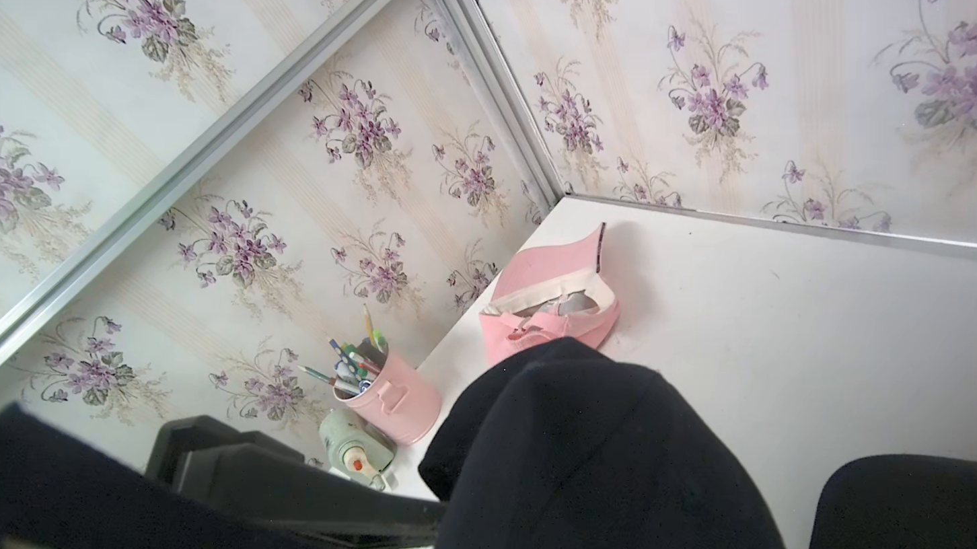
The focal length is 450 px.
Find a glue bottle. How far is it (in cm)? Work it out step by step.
Position in the image: (359, 450)
Endpoints: (322, 422), (385, 470)
Size in pixels = √((385 − 322)² + (470 − 422)²) = 79 px
Physical size ≈ 10.2 cm
Distance = focal length × physical size / size in pixels = 450 × 10.2 / 79 = 58.1 cm
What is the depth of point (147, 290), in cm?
56.6
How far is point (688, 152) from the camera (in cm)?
58.0
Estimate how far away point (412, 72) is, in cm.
66.5
